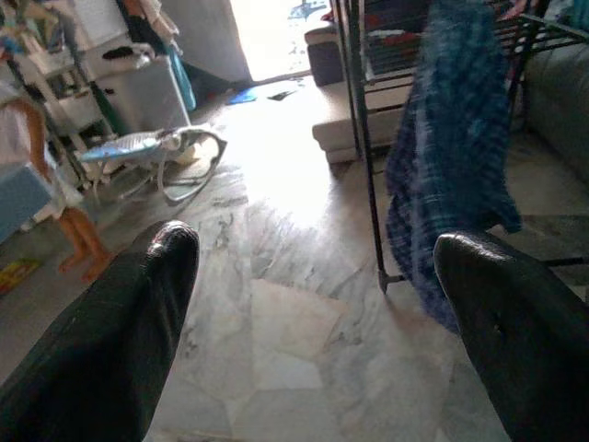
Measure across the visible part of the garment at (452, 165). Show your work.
True span ≈ 13.1 cm
Opposite edges: (386, 167), (504, 165)
Span in the image = √((504 - 386)² + (167 - 165)²) = 118 px
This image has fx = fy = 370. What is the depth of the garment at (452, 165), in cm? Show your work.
Distance from the camera = focal length × true span / span in the image = 370 × 13.1 / 118 = 41.1 cm
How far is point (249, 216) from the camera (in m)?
1.37
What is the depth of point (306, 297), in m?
1.00
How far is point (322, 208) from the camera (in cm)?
130.9
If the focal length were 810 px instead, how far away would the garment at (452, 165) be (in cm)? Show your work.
Distance from the camera = focal length × true span / span in the image = 810 × 13.1 / 118 = 89.9 cm
